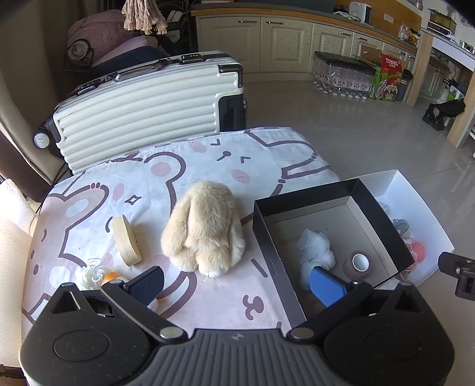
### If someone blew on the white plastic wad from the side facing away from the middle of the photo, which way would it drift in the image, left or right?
Left.

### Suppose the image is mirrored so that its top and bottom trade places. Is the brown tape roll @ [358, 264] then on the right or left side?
Right.

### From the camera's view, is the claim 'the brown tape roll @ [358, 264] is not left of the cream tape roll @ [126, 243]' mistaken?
No.

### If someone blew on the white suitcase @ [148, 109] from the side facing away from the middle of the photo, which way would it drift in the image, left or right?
Right.

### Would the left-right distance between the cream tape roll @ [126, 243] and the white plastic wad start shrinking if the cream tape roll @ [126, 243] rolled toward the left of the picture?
No.

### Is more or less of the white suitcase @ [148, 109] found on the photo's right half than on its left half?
Less.

